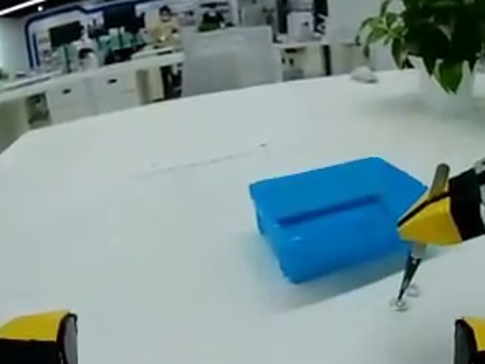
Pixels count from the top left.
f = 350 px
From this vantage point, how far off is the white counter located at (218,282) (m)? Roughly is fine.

I'd say 0.33 m.

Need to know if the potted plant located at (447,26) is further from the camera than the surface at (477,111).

no

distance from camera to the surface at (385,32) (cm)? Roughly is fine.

It's 71 cm away.

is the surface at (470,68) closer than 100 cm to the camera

yes

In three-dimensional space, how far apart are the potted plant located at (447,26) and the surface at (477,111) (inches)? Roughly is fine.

Around 10 in.

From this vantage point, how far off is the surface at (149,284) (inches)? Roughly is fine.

Close to 13 in.

